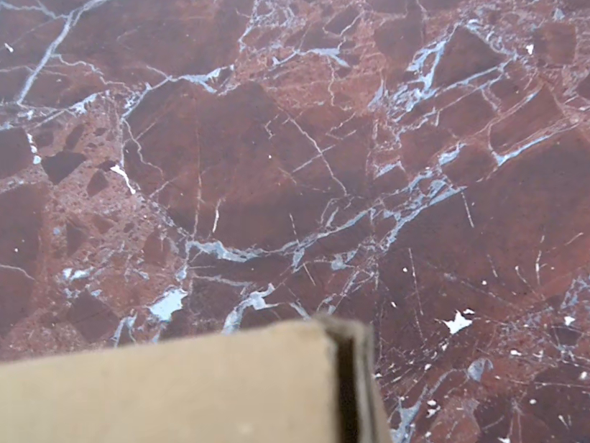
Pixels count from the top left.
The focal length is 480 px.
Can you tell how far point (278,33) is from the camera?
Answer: Point (278,33) lies at roughly 349 mm from the camera.
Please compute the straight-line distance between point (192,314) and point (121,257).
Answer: The Euclidean distance from point (192,314) to point (121,257) measures 60 mm.
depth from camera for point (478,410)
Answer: Looking through the camera, point (478,410) is about 207 mm away.
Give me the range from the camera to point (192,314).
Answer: The z-distance from the camera to point (192,314) is 271 mm.
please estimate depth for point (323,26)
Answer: The distance between the camera and point (323,26) comes out to 341 mm.
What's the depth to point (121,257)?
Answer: The z-distance from the camera to point (121,257) is 300 mm.
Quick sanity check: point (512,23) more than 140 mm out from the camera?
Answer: Yes
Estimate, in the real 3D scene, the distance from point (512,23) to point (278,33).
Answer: Point (278,33) lies at a distance from point (512,23) of about 152 mm.
